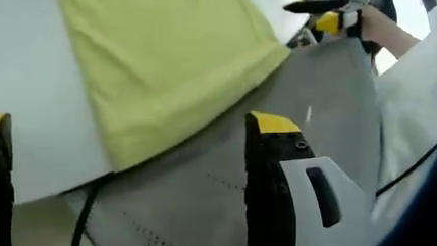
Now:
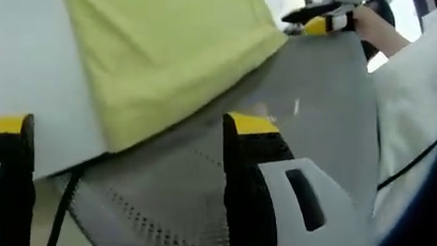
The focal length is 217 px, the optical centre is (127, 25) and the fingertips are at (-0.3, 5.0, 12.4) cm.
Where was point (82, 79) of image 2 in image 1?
[86, 108]
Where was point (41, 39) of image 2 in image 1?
[47, 75]
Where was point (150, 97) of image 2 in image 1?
[151, 121]
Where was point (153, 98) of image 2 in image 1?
[154, 122]
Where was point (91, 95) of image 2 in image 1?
[95, 122]
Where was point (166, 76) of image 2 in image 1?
[167, 100]
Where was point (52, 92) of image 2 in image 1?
[58, 120]
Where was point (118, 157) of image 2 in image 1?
[122, 176]
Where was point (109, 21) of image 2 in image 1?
[111, 55]
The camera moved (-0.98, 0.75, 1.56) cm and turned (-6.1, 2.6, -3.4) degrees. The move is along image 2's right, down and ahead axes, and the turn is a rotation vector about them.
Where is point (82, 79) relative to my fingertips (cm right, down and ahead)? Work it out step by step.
Match in image 1: (86, 108)
Lens distortion: small
Without the rotation = (86, 108) rotated by (6.1, -2.6, 3.4) degrees = (73, 80)
Disparity in x = 73 - 82 = -9 px, too small to triangulate
Depth by eye ≈ 14.3 cm
Right of the camera ≈ -3.1 cm
Down from the camera ≈ 3.7 cm
From the fingertips = (right, down, depth) - fingertips = (-3.1, 3.7, 14.3) - (-0.3, 5.0, 12.4) = (-2.8, -1.3, 1.9) cm
Between the fingers? no
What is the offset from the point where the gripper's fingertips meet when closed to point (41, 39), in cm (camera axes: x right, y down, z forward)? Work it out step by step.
Match in image 1: (47, 75)
Lens distortion: small
Without the rotation = (47, 75) rotated by (6.1, -2.6, 3.4) degrees = (35, 47)
Disparity in y = 47 - 39 = 8 px, too small to triangulate
Depth by eye ≈ 14.3 cm
Right of the camera ≈ -6.0 cm
Down from the camera ≈ 1.0 cm
From the fingertips = (right, down, depth) - fingertips = (-6.0, 1.0, 14.3) - (-0.3, 5.0, 12.4) = (-5.7, -4.0, 1.9) cm
Between the fingers? no
